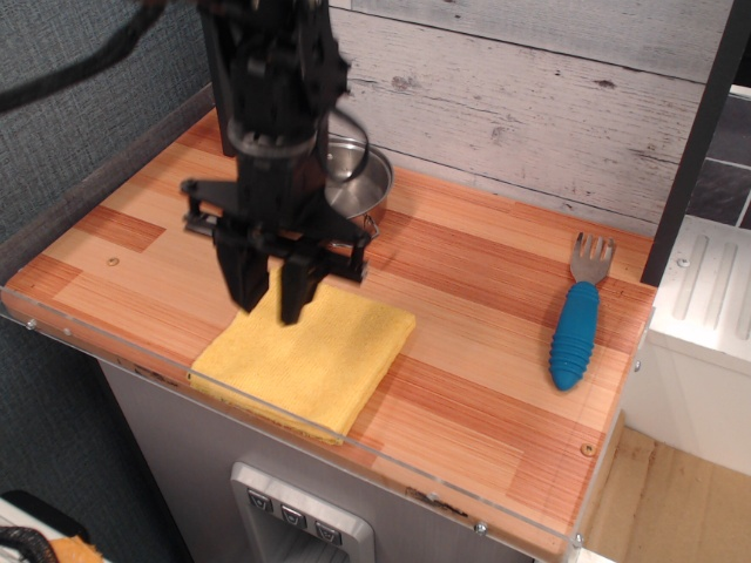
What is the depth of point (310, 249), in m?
0.359
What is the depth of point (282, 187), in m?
0.334
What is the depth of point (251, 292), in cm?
40.1
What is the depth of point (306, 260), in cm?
35.5
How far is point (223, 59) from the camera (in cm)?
30.7
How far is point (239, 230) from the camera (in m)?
0.369
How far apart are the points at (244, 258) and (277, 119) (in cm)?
9.2
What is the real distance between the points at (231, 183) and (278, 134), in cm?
6.6
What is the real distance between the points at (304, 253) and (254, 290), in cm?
6.0
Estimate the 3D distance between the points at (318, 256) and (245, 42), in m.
0.108
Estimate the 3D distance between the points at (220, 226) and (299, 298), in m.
0.055
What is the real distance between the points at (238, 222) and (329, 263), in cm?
5.1
